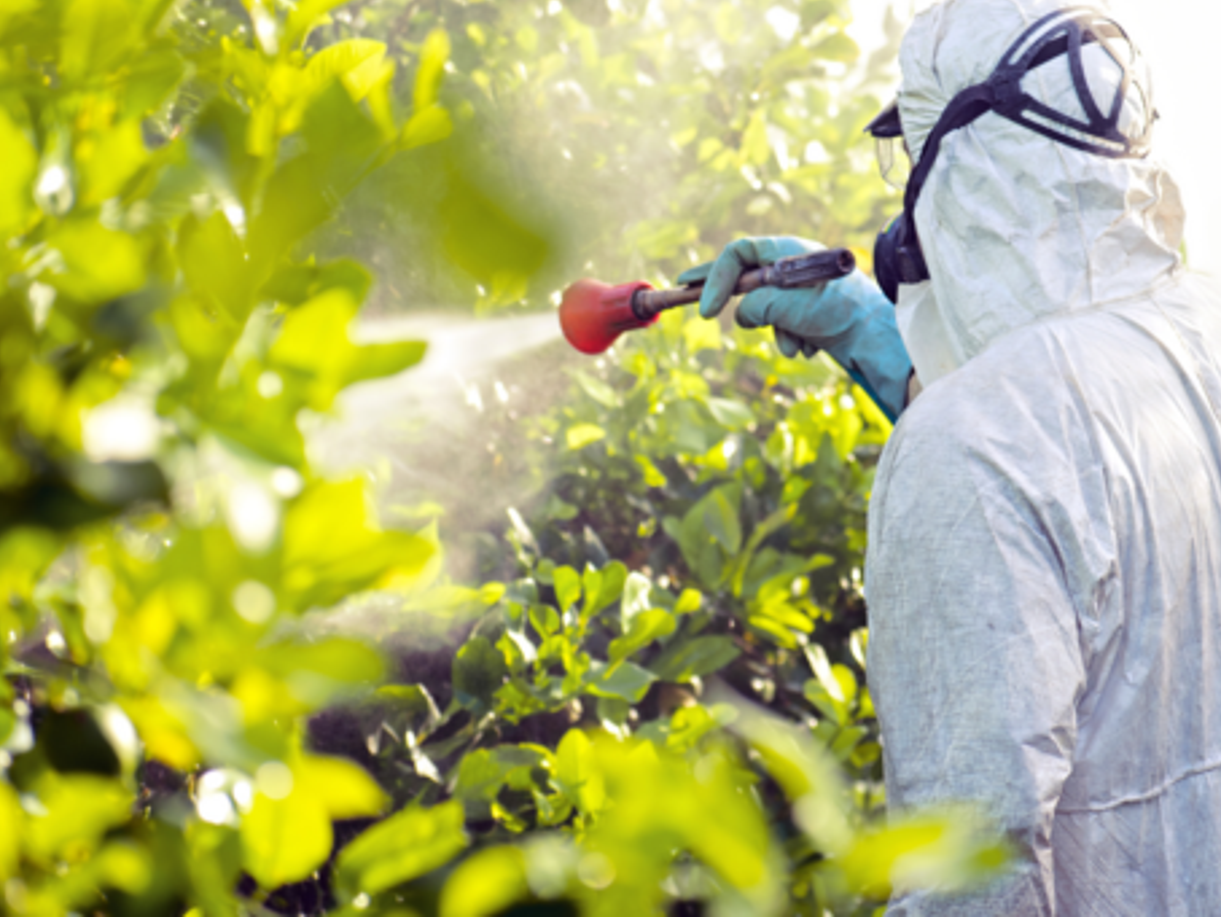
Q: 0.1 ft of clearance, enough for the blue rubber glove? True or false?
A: false
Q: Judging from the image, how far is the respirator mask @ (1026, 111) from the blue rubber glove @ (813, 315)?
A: 1.2 ft
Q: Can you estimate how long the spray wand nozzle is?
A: 0.9 ft
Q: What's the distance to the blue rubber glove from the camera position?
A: 4.4 ft
